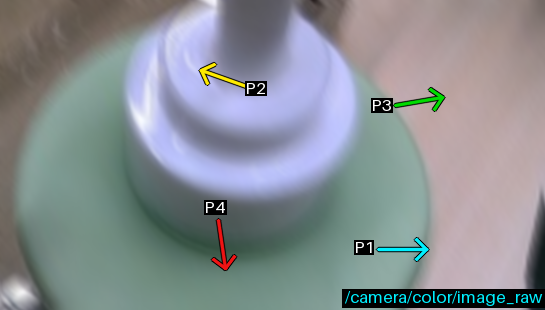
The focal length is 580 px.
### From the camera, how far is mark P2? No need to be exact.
approx. 81 mm

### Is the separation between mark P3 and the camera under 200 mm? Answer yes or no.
no

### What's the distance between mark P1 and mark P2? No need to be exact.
approx. 57 mm

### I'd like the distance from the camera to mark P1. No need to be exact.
approx. 112 mm

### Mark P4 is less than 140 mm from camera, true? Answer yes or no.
yes

